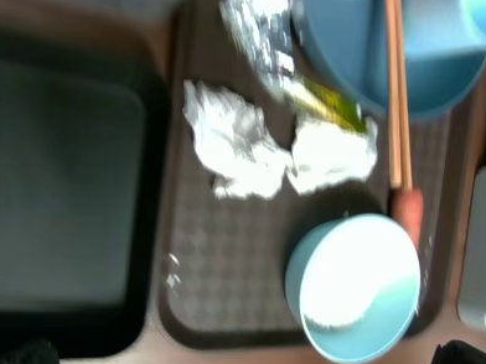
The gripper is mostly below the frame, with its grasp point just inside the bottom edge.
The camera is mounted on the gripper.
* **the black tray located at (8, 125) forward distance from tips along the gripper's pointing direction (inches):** 7
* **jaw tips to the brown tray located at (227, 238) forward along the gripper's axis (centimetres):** 21
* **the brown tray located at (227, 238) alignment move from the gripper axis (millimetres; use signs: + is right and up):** [-14, -82]
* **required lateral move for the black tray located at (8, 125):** left
